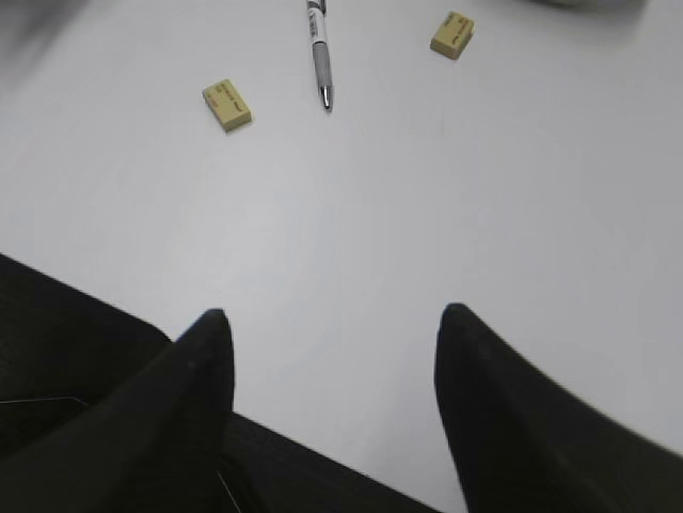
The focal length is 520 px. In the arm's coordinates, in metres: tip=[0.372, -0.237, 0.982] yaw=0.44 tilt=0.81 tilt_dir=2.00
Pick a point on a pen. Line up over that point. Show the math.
Pen: at (321, 50)
Going straight down, the gripper lands at: (328, 406)
Offset right in the image ~ -0.005 m
Offset up in the image ~ 0.248 m
Image right, in the arm's axes = (cos(yaw), sin(yaw)) = (cos(0.44), sin(0.44)) = (0.905, 0.426)
Image up, in the arm's axes = (-sin(yaw), cos(yaw)) = (-0.426, 0.905)
Move = offset right * image right + offset up * image up = -0.005 * (0.905, 0.426) + 0.248 * (-0.426, 0.905) = (-0.110, 0.222) m
Target = tip + move = (0.372, -0.237) + (-0.110, 0.222) = (0.262, -0.015) m
Distance to move = sqrt((-0.110)**2 + 0.222**2) = 0.248 m
Lined up before the move (within 0.02 m)? 0.248 >= 0.02, so no
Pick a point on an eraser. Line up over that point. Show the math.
Eraser: at (226, 104)
Going straight down, the gripper lands at: (328, 406)
Offset right in the image ~ -0.070 m
Offset up in the image ~ 0.199 m
Image right, in the arm's axes = (cos(yaw), sin(yaw)) = (cos(0.44), sin(0.44)) = (0.905, 0.426)
Image up, in the arm's axes = (-sin(yaw), cos(yaw)) = (-0.426, 0.905)
Move = offset right * image right + offset up * image up = -0.070 * (0.905, 0.426) + 0.199 * (-0.426, 0.905) = (-0.148, 0.150) m
Target = tip + move = (0.372, -0.237) + (-0.148, 0.150) = (0.224, -0.087) m
Distance to move = sqrt((-0.148)**2 + 0.150**2) = 0.211 m
Lined up before the move (within 0.02 m)? 0.211 >= 0.02, so no
